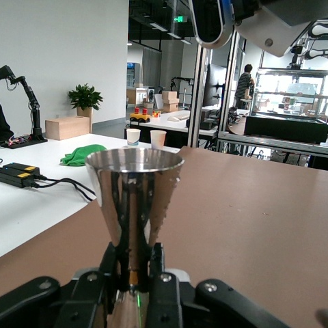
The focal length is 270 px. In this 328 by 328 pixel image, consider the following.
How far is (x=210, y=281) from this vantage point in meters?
0.112

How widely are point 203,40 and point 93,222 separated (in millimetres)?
432

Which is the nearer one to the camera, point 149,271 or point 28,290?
point 28,290

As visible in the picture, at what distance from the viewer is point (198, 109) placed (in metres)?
1.242

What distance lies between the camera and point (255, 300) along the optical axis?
0.394 meters

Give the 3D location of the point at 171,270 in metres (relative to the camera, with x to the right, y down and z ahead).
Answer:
(0.004, 0.058, 0.142)

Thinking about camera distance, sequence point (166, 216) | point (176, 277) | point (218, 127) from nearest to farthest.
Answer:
point (176, 277), point (166, 216), point (218, 127)

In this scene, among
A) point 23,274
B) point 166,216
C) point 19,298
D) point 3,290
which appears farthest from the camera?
point 166,216

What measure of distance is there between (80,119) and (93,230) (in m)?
1.010

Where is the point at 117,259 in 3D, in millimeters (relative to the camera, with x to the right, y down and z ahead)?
(-25, 51, 139)

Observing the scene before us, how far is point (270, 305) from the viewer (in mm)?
388

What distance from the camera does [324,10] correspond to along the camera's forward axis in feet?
0.718

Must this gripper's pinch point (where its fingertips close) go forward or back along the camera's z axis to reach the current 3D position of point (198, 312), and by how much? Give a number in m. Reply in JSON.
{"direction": "back", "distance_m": 0.056}

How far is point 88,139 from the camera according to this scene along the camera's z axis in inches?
53.44

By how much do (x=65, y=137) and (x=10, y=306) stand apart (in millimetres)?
1307

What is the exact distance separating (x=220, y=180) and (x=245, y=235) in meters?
0.330

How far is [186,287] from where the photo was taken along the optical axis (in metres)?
0.120

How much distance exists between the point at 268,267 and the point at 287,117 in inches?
63.85

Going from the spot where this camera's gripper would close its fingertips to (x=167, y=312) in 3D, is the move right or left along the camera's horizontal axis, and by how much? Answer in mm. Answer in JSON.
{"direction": "right", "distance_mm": 19}

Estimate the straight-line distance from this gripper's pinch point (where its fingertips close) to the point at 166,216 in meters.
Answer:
0.460

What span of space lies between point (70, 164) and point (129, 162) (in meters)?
0.850

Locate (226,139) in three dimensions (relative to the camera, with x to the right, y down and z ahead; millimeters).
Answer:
(416, -162, 1794)

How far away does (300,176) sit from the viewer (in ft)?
3.289

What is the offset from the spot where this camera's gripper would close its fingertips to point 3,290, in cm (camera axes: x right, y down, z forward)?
(-21.0, 11.5, 19.6)

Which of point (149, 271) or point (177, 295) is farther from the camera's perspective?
point (149, 271)

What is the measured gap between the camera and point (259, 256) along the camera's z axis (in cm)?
50.0

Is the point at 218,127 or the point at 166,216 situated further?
the point at 218,127
